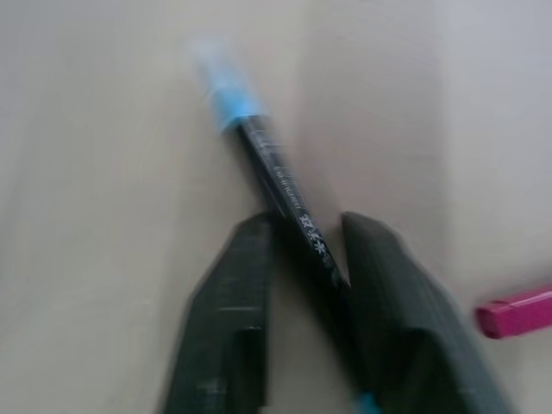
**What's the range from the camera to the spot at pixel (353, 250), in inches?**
3.2

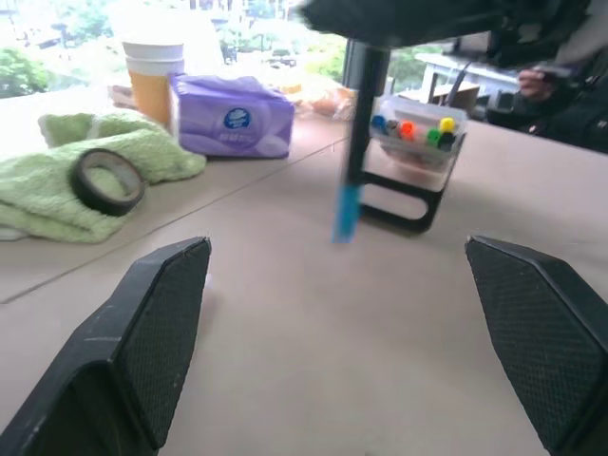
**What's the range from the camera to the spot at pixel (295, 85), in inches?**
21.1

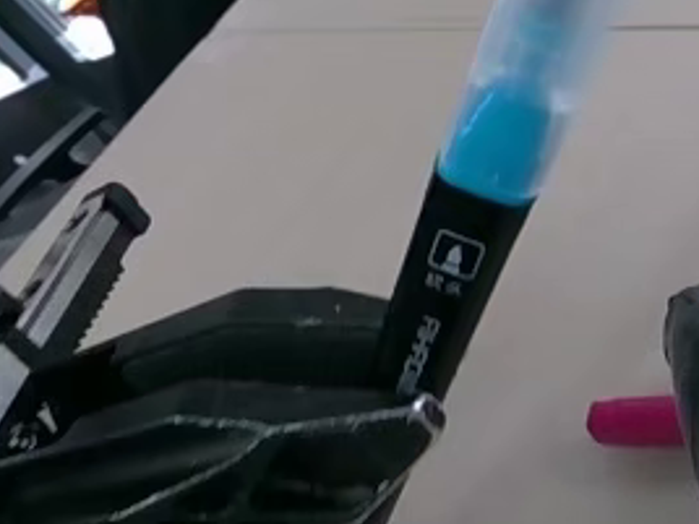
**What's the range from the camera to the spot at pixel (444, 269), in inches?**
4.9

